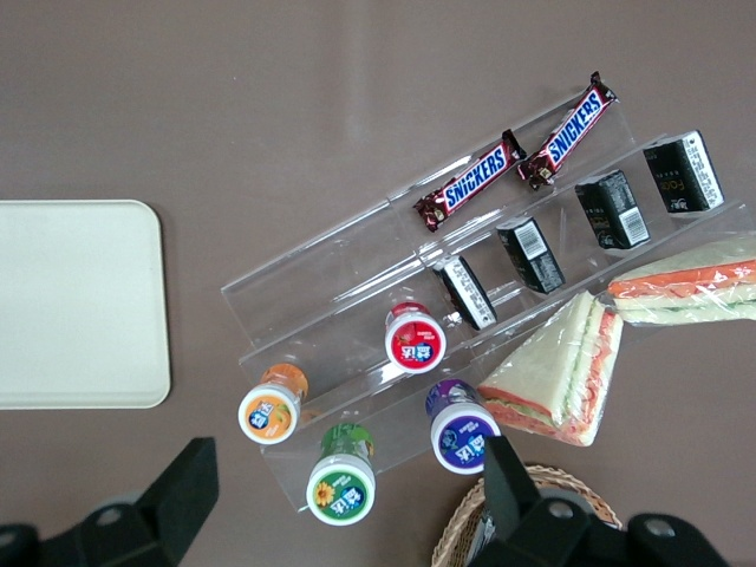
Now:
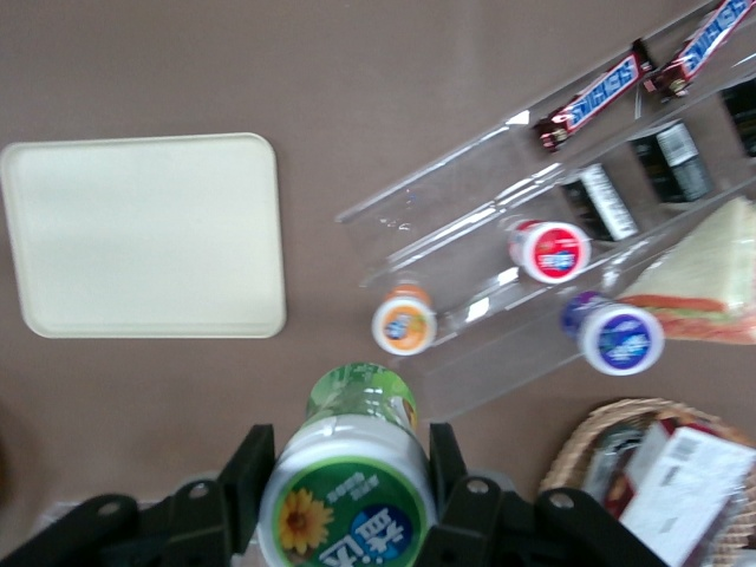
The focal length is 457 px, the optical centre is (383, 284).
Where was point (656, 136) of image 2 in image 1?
[513, 230]
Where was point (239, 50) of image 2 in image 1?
[123, 115]
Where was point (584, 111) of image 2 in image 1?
[458, 195]
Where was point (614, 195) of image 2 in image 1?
[474, 286]
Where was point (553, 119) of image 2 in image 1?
[433, 199]
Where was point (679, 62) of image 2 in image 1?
[546, 152]
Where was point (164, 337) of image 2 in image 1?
[38, 407]
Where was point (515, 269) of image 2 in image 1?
hidden
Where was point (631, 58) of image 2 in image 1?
[500, 147]
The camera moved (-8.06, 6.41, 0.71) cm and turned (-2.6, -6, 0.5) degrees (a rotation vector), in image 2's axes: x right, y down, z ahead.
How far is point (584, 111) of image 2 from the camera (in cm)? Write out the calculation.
Match in image 1: (458, 195)
Lens distortion: small
Corrected for the turn = (458, 195) rotated by (2.6, 6, -0.5) degrees = (508, 170)
Disparity in x = 508 − 584 = -76 px
Pixels from centre = 508 − 383 = 125 px
Depth = (focal length × move right − pixels from centre × move ahead) / disparity = (457 × (-8.06) − 125 × 0.71) / (-76) = (-3683.42 − 88.75) / (-76) = -3772.17 / (-76) = 49.6 cm
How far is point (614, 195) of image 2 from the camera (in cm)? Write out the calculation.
Match in image 1: (474, 286)
Lens distortion: small
Corrected for the turn = (474, 286) rotated by (2.6, 6, -0.5) degrees = (525, 264)
Disparity in x = 525 − 614 = -89 px
Pixels from centre = 525 − 383 = 142 px
Depth = (focal length × move right − pixels from centre × move ahead) / disparity = (457 × (-8.06) − 142 × 0.71) / (-89) = (-3683.42 − 100.82) / (-89) = -3784.24 / (-89) = 42.5 cm
